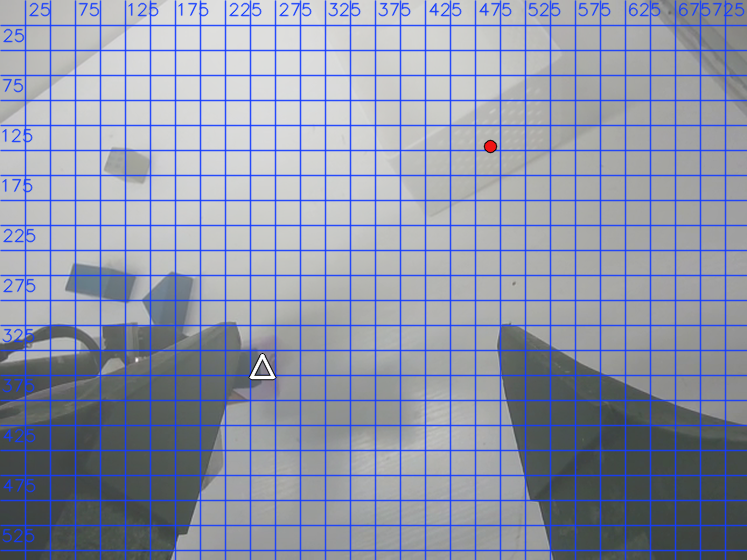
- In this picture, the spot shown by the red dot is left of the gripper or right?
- right
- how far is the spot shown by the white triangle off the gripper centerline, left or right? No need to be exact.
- left 0.09m
